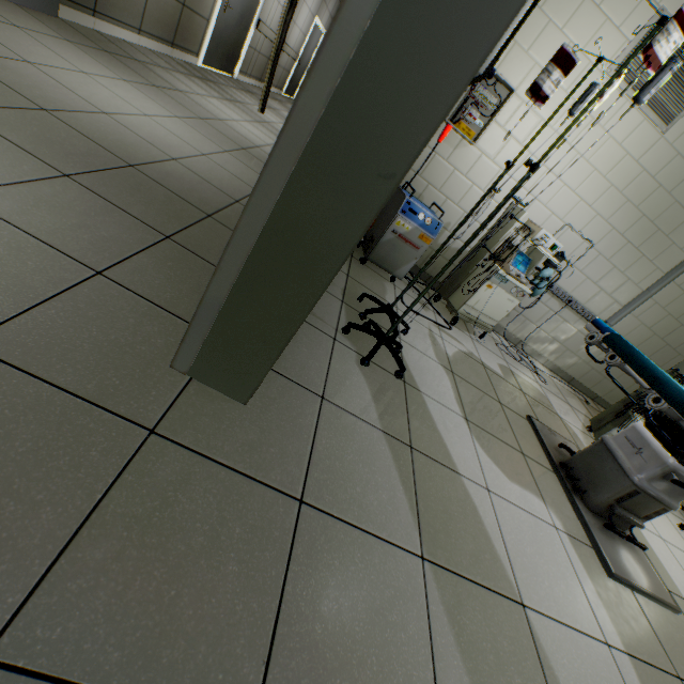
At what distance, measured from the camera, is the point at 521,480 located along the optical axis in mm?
2014

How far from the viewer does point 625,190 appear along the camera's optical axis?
3.43 meters

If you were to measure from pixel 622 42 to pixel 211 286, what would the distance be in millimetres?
4055

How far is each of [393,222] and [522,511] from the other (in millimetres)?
2240

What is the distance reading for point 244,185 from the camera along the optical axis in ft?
9.51

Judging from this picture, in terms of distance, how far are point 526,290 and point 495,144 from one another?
4.73 feet

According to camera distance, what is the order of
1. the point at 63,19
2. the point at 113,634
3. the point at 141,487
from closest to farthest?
the point at 113,634 → the point at 141,487 → the point at 63,19

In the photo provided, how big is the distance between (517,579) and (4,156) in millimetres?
2788

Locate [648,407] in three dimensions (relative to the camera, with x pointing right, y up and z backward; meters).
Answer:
(1.77, -0.38, -1.98)

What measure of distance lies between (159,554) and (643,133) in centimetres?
468

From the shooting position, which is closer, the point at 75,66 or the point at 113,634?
the point at 113,634

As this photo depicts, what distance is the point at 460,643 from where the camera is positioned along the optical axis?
1062 mm

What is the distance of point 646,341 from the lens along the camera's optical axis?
14.0 ft

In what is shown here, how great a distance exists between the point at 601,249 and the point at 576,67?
1.76 metres

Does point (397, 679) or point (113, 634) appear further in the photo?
point (397, 679)

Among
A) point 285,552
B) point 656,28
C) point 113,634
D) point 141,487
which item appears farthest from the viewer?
point 656,28

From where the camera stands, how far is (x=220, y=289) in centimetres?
99

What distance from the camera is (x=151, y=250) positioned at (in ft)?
5.14

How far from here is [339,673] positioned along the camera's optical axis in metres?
0.83

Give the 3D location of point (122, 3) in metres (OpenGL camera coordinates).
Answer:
(-2.47, 3.81, -3.85)

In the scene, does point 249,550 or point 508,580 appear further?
point 508,580

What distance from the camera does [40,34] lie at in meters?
2.68

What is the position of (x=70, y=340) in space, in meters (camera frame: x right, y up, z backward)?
(-0.82, 0.00, -1.04)
